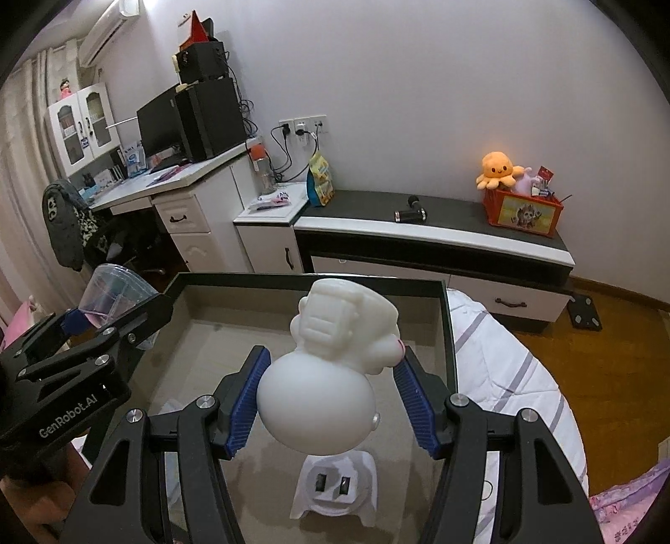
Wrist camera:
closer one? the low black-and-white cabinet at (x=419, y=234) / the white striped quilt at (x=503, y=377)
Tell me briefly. The white striped quilt sits closer.
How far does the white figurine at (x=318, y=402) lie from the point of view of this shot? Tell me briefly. Roughly 7.7 cm.
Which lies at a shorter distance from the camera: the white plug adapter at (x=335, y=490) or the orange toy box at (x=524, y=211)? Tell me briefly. It's the white plug adapter.
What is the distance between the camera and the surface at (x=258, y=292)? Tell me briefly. 25.0 cm.
